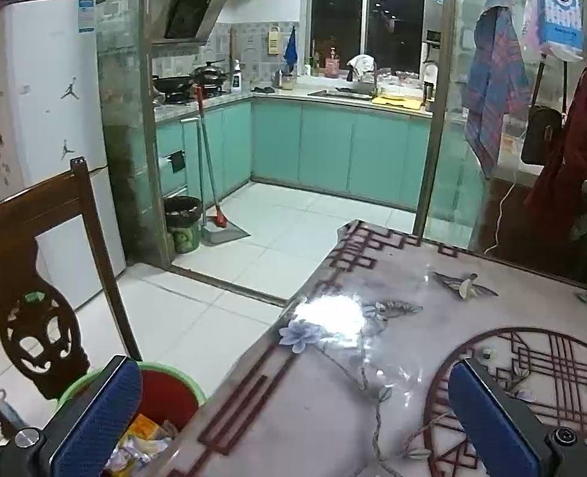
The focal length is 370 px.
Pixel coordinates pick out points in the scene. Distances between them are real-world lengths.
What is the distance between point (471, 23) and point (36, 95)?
5.255 feet

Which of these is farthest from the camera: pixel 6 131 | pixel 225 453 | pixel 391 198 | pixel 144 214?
pixel 391 198

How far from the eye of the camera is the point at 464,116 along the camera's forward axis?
1.05 m

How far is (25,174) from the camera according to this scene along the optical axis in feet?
3.90

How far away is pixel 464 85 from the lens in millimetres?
998

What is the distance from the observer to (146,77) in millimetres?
1466

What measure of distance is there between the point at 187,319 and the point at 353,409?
1325 millimetres

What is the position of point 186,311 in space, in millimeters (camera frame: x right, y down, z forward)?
(-504, 341, 1643)

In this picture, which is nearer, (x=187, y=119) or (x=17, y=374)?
(x=17, y=374)

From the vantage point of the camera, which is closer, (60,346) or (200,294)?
(60,346)

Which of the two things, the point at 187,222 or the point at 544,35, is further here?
the point at 187,222

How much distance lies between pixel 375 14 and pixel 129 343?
3.10 meters

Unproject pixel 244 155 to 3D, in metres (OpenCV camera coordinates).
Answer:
(-0.398, -0.680, 2.920)

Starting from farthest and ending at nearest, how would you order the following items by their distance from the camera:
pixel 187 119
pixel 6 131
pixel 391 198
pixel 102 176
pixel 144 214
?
pixel 391 198 → pixel 187 119 → pixel 144 214 → pixel 102 176 → pixel 6 131

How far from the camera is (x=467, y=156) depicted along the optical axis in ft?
3.68

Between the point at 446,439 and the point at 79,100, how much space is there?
172.1cm

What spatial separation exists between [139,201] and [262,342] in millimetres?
1575

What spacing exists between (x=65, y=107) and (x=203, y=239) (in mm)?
1169

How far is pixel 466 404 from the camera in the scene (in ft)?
0.30

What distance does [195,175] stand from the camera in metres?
2.32

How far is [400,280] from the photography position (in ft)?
2.10

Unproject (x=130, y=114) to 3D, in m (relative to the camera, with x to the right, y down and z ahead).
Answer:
(-0.792, -0.609, 1.591)

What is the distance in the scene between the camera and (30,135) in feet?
3.80
